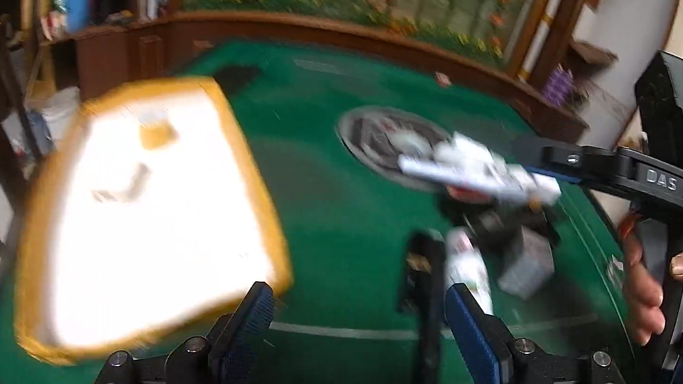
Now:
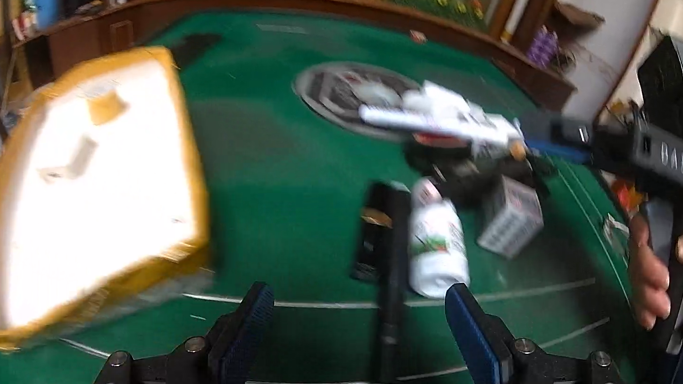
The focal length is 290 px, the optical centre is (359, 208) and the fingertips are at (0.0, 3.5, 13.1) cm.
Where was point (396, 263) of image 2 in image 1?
[433, 299]
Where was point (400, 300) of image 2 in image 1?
[437, 330]
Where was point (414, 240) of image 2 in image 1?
[449, 281]
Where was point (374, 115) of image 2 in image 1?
[412, 167]
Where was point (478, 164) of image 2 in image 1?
[501, 216]
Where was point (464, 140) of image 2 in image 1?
[490, 194]
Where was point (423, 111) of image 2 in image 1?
[454, 164]
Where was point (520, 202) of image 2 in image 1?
[535, 249]
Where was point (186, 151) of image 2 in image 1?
[250, 189]
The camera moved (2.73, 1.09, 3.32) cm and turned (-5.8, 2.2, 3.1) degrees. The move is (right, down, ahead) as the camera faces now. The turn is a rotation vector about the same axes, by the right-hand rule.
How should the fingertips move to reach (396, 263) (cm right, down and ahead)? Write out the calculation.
In image 1: (433, 299)
Lens distortion: too large to triangulate
Depth by eye: about 16.8 cm
Right of the camera = (x - centre x) * depth / focal length = (396 - 359) * 16.8 / 290 = 2.1 cm
Down from the camera = (y - centre y) * depth / focal length = (263 - 208) * 16.8 / 290 = 3.2 cm
From the fingertips = (right, down, depth) - fingertips = (2.1, 3.2, 16.8) - (0.0, 3.5, 13.1) = (2.1, -0.3, 3.7) cm
Is that point where the fingertips would close? no
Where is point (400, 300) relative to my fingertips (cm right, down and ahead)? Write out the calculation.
In image 1: (437, 330)
Lens distortion: too large to triangulate
Depth by eye: about 15.7 cm
Right of the camera: about 2.3 cm
Down from the camera: about 5.2 cm
From the fingertips = (right, down, depth) - fingertips = (2.3, 5.2, 15.7) - (0.0, 3.5, 13.1) = (2.3, 1.7, 2.6) cm
Is that point where the fingertips would close? no
